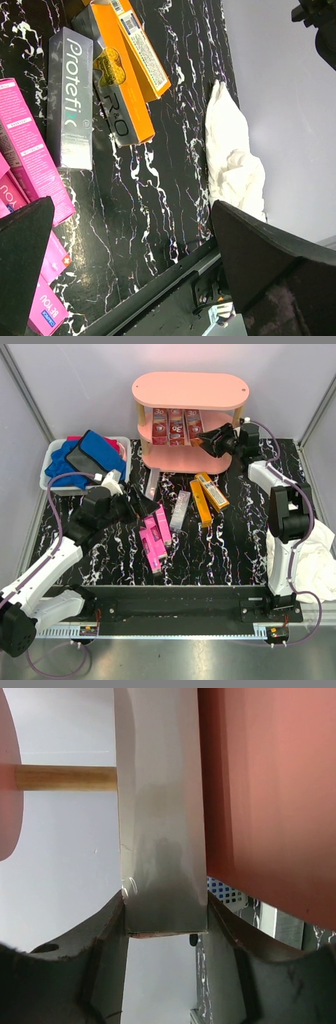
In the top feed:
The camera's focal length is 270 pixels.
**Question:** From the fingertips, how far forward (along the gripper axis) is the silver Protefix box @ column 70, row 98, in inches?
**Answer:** About 7.5 inches

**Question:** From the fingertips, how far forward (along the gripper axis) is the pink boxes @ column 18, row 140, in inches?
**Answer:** About 4.6 inches

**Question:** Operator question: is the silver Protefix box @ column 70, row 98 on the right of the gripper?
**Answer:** No

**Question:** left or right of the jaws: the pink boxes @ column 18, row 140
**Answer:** Left

